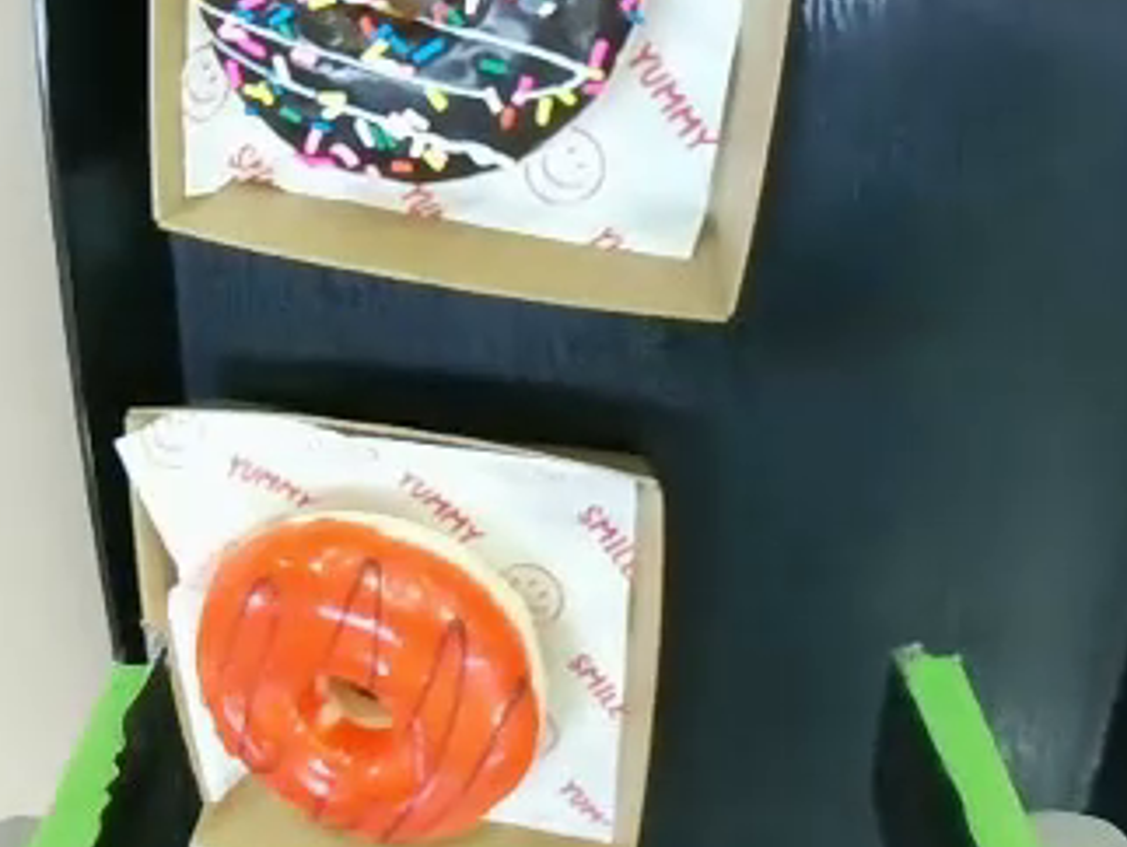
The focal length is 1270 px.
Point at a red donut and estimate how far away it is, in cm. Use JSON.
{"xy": [369, 663], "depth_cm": 29.7}
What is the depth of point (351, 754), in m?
0.307
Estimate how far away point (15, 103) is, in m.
0.313
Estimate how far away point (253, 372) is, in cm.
31.9
